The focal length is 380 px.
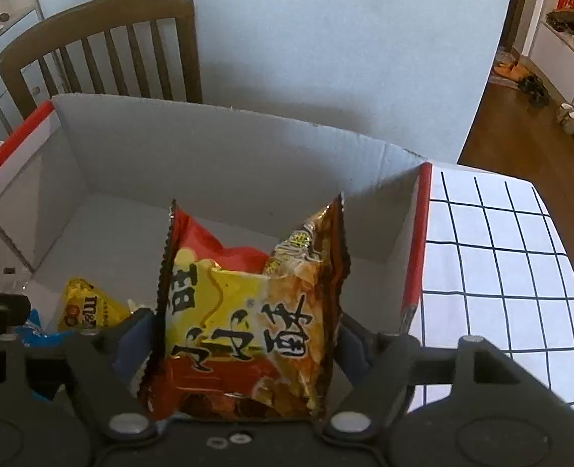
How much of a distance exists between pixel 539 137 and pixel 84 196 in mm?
2139

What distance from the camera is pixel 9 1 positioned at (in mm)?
670

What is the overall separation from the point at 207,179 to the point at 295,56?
787mm

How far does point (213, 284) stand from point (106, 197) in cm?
23.7

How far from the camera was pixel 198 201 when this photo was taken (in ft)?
0.932

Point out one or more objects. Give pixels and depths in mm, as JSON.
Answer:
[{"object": "yellow-red bag", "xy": [250, 313], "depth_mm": 118}]

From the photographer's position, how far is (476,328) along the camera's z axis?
0.250 m

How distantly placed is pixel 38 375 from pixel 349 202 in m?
0.204

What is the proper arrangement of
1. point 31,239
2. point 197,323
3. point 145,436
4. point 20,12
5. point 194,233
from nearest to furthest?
point 145,436 → point 197,323 → point 194,233 → point 31,239 → point 20,12

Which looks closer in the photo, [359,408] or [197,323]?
[359,408]

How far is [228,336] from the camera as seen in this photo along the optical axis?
11.6 centimetres

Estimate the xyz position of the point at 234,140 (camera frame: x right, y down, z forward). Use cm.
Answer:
(-3.3, -5.8, 23.0)

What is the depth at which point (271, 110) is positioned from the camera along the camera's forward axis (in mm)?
1062

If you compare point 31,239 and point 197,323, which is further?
point 31,239

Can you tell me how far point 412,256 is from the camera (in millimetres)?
164

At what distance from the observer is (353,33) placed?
2.812ft

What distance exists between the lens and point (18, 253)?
0.779 feet

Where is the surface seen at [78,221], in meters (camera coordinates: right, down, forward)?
(-0.182, -0.011, 0.294)
